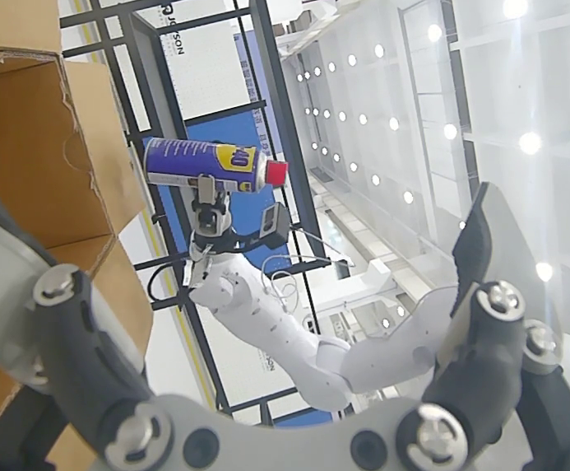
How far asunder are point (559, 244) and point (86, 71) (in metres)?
5.44

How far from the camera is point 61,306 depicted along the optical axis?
0.264 ft

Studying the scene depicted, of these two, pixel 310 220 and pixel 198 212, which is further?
pixel 310 220

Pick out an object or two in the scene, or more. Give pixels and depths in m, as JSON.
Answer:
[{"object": "can", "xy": [204, 165], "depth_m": 0.522}, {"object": "box", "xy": [8, 139], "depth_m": 0.449}]

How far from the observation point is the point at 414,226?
6.54 m

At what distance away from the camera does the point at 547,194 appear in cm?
465.9

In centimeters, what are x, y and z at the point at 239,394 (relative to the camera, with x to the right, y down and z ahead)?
(-39.2, 136.7, 364.8)

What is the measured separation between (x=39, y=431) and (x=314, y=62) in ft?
24.61

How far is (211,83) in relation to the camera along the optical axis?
2910 mm

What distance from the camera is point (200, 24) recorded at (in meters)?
1.20

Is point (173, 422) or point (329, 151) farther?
point (329, 151)

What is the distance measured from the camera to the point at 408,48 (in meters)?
5.48

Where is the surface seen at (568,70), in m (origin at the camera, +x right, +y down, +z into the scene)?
(3.182, -1.808, 4.041)

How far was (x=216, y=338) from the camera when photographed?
3494mm

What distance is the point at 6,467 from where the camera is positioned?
7.9 cm

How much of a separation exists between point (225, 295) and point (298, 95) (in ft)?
22.81

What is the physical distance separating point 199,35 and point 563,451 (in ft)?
10.44

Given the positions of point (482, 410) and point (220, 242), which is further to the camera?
point (220, 242)
